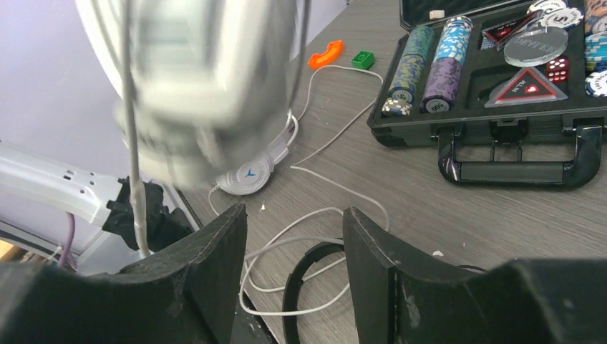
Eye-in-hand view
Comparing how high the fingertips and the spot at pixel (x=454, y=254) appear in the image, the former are higher.
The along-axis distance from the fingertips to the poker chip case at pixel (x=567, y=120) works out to 141 millimetres.
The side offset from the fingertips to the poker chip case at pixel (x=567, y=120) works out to 255 millimetres to the right.
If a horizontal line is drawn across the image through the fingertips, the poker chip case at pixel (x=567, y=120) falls above it.
